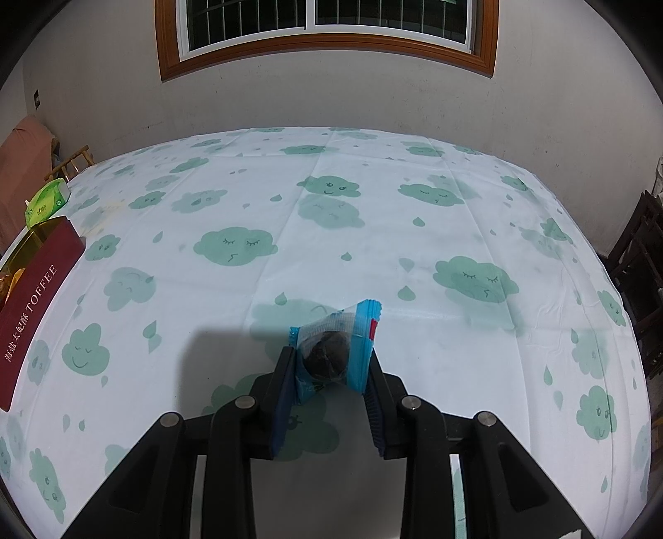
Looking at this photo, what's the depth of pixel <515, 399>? 10.7cm
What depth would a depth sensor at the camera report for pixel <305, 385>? 10.8cm
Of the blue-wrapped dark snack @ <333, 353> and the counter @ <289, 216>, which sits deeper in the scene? the counter
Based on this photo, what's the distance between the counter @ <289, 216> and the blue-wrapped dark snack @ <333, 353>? 14.6cm
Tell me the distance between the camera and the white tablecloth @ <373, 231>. 19.9cm
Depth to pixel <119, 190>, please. 29.8cm
